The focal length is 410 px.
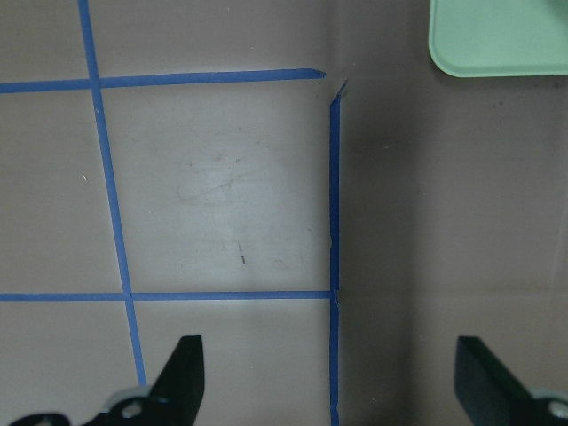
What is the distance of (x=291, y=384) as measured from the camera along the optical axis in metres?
0.505

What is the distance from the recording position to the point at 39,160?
441 mm

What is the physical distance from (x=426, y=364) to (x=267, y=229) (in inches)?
9.82

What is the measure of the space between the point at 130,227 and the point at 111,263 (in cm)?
5.1

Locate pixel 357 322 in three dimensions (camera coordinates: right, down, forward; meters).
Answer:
(0.082, 0.125, 0.477)

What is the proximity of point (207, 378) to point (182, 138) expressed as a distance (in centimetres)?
29.4

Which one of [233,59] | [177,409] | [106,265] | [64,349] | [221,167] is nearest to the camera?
[177,409]

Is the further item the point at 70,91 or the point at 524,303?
the point at 524,303

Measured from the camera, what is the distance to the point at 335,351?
48.9 centimetres

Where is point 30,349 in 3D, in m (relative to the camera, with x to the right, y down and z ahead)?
(-0.317, 0.167, 0.509)

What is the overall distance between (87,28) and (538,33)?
1.413 ft

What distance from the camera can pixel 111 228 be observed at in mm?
458

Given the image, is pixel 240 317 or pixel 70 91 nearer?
pixel 70 91

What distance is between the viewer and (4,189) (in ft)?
1.482

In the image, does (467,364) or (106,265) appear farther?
(106,265)

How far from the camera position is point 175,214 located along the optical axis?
450mm

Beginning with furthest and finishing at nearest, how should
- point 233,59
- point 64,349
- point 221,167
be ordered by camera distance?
1. point 64,349
2. point 221,167
3. point 233,59

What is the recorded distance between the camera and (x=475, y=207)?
432 millimetres

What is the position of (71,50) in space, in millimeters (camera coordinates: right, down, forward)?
(-214, -164, 408)

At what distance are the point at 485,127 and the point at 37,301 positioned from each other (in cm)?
53.6

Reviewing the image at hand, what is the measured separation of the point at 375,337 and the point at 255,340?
14.2 centimetres

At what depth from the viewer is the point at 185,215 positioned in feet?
1.476

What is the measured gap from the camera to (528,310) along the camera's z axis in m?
0.461
